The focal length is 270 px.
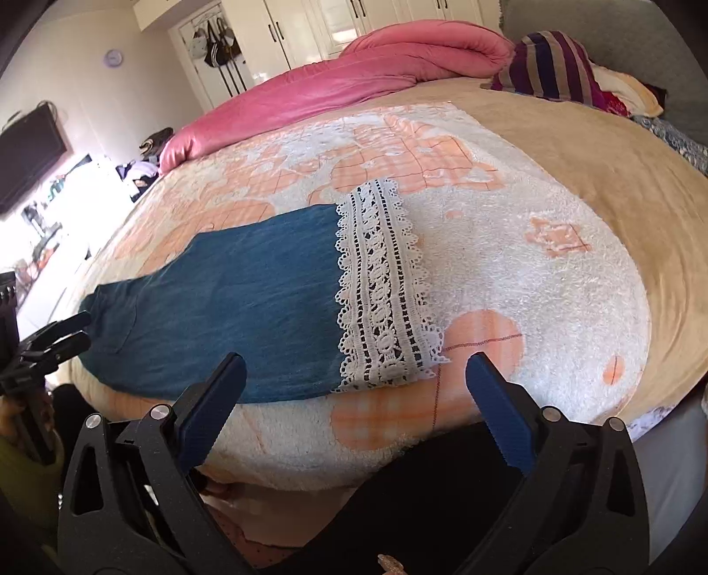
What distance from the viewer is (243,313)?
0.226 metres

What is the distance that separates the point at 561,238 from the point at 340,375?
220 mm

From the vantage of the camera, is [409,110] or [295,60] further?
[295,60]

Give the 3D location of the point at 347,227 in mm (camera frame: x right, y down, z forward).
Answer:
(-6, -51, 251)

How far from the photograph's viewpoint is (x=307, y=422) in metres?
0.170

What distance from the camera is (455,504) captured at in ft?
0.348

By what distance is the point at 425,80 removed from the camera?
882mm

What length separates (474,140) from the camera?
341 mm

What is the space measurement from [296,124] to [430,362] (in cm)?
85.9

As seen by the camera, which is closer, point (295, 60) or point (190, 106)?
point (295, 60)

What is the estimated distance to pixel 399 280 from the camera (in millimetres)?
179

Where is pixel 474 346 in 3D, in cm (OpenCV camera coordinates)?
(7.8, 4.1, 16.0)

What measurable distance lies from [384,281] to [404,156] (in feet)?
0.853

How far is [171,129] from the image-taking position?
1801 mm

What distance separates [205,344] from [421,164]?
0.330 metres

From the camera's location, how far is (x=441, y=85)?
0.781m

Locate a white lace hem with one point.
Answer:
(381, 283)
